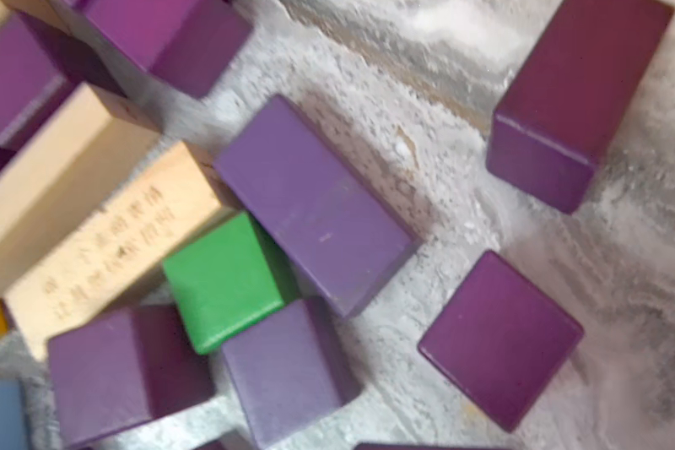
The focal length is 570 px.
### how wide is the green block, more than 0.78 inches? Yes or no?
yes

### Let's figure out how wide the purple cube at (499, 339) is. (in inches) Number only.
1.2

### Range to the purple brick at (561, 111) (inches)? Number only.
5.8

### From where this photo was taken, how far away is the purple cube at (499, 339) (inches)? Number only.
5.3

